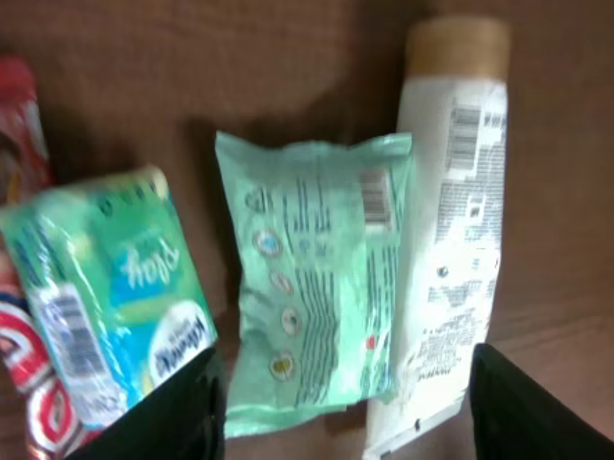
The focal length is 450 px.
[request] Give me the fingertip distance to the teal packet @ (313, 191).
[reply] About 9.6 centimetres
